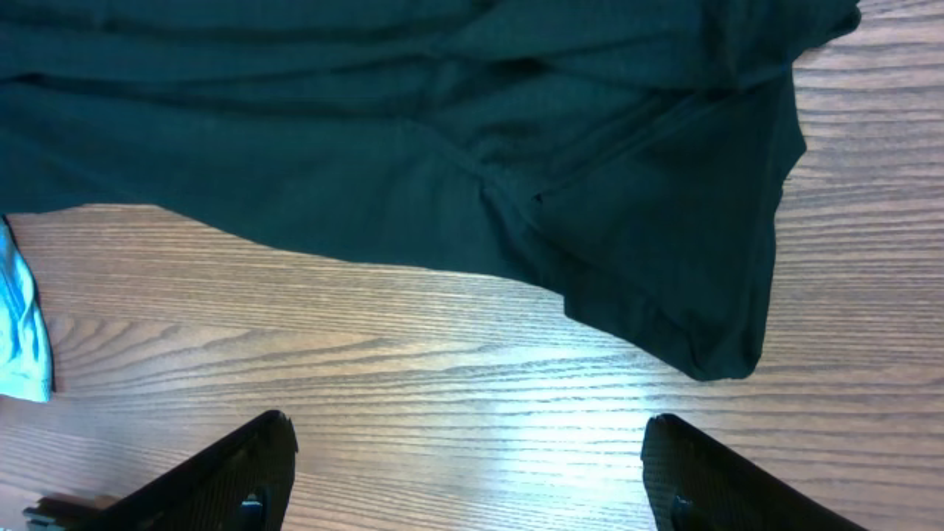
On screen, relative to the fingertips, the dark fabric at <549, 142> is higher.
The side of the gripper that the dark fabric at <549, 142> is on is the right.
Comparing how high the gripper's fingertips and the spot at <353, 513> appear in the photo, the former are higher.
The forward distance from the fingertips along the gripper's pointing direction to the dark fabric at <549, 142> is 18 centimeters.
